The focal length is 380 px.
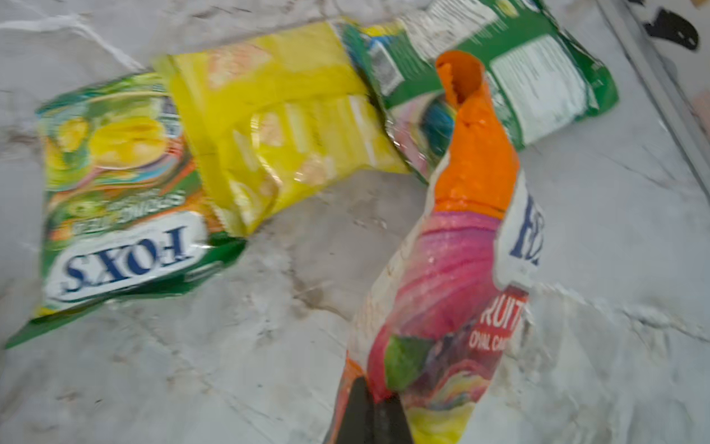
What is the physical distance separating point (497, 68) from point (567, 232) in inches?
4.39

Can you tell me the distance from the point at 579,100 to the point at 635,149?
58 millimetres

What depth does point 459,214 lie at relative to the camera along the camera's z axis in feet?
0.292

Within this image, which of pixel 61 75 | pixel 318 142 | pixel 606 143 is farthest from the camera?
pixel 61 75

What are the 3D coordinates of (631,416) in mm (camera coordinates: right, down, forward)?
(162, 104, 223)

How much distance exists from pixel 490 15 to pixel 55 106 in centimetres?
31.2

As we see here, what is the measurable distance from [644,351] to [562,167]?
0.115 m

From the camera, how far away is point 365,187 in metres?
0.264

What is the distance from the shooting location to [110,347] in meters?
0.257

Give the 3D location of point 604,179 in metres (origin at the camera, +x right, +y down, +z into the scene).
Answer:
(0.173, -0.028, 0.250)

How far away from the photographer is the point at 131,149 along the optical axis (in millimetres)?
252

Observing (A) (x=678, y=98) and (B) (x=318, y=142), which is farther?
(A) (x=678, y=98)

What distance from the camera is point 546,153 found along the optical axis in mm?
257

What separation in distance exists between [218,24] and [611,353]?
35.7 cm

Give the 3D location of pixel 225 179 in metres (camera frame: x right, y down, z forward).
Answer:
(-0.076, -0.024, 0.226)

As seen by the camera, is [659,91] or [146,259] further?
[659,91]

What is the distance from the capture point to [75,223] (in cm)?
24.5

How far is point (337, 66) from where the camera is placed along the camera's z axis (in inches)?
9.36

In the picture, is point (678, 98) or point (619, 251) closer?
point (619, 251)

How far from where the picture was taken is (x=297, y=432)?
0.780 ft

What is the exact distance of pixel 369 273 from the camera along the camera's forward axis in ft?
0.828

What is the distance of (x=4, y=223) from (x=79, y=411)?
137 mm

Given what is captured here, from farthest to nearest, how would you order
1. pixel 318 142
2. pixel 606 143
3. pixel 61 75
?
pixel 61 75 > pixel 606 143 > pixel 318 142
